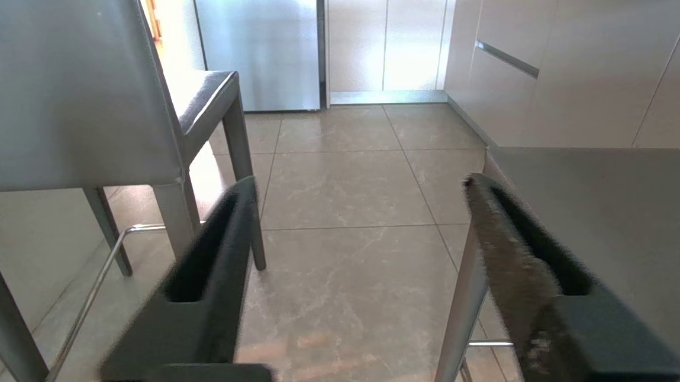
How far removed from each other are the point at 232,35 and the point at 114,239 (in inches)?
55.42

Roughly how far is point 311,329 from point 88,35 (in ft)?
2.470

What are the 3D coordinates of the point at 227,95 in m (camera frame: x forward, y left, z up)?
(0.723, 0.213, 0.181)

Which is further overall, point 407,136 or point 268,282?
point 407,136

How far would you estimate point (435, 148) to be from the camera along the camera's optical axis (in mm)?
1812

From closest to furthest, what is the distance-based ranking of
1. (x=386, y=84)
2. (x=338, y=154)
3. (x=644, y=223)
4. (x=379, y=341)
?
(x=644, y=223) < (x=379, y=341) < (x=338, y=154) < (x=386, y=84)

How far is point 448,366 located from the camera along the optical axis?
0.657 meters

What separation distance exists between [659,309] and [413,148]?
62.05 inches

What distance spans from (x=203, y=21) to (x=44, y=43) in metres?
1.807

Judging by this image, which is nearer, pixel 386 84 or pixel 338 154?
pixel 338 154

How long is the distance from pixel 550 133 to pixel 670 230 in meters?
0.991

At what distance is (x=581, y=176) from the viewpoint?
0.418 metres

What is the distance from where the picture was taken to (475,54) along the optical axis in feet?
5.877

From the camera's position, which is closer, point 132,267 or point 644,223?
point 644,223

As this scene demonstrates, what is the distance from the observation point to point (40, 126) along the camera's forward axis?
0.423 metres

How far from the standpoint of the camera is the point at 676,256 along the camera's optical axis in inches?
11.99

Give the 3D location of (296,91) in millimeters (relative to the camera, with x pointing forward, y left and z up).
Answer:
(2192, 246, 570)

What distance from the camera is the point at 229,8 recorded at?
76.56 inches

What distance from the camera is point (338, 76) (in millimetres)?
2230

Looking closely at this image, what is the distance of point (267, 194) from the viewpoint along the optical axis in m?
1.471

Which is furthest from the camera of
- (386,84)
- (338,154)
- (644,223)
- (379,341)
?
(386,84)

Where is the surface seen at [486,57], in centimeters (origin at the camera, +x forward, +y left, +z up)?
(166.2, -63.6, 57.8)

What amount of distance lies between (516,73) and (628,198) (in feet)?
3.875
